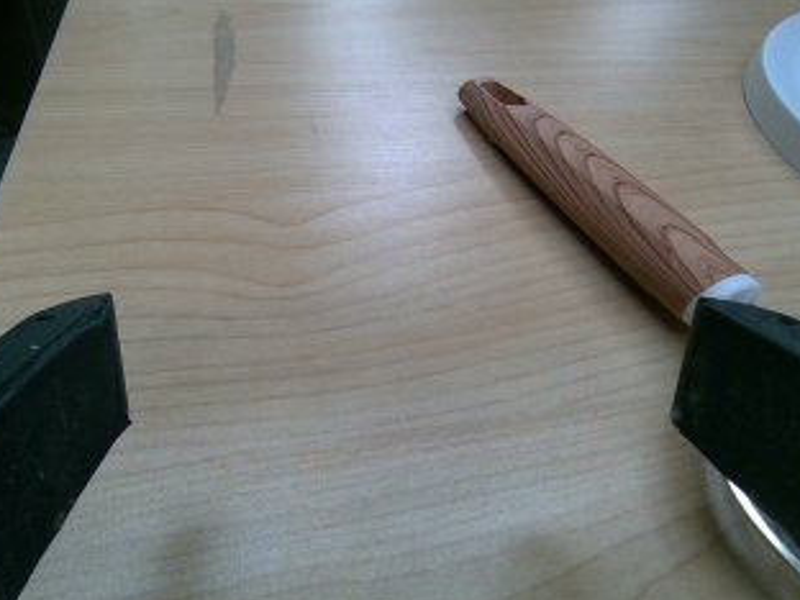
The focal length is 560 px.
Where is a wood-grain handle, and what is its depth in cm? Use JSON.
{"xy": [660, 247], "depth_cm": 14.1}
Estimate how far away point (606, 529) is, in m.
0.11
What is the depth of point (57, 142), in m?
0.20
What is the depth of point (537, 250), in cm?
16.5
